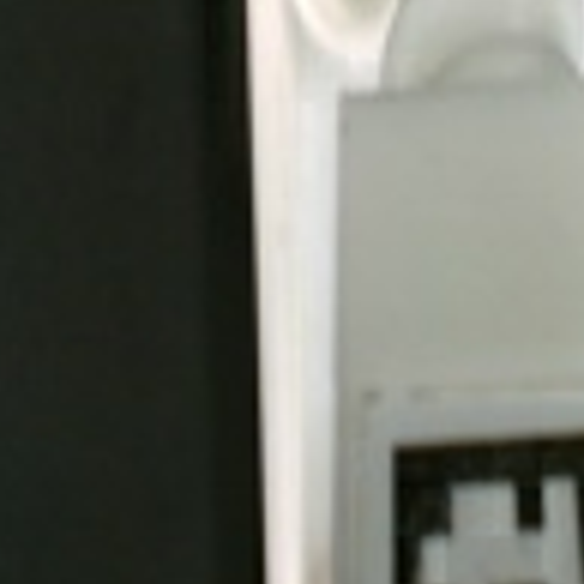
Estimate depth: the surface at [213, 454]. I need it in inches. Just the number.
10.8
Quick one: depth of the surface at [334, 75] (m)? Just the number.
0.254
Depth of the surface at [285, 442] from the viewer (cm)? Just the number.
24.7
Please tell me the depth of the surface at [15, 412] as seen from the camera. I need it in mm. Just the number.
283
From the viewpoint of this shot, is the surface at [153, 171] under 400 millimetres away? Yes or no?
Yes.
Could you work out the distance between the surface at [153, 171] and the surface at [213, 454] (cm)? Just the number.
4.7
